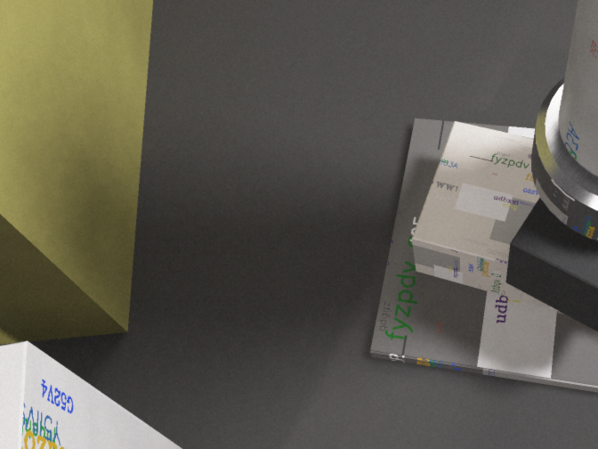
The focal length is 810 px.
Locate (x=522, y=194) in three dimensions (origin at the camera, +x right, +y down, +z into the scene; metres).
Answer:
(0.122, -0.016, 0.437)

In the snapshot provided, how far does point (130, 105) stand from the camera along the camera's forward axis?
1.812 feet

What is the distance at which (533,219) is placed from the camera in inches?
14.85

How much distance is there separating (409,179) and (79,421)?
272mm

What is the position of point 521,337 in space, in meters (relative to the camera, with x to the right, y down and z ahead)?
(0.123, 0.063, 0.447)

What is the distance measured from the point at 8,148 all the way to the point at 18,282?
86 millimetres

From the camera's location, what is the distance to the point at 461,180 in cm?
44.8

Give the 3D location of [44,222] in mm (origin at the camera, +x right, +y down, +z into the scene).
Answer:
(-127, -1, 409)

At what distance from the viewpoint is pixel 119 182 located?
20.36 inches

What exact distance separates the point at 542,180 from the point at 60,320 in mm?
287

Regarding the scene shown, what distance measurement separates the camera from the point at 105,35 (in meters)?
0.520

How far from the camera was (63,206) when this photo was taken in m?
0.433

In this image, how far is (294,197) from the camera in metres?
0.526

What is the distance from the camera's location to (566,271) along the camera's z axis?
363 millimetres

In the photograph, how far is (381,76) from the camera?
55.8 cm
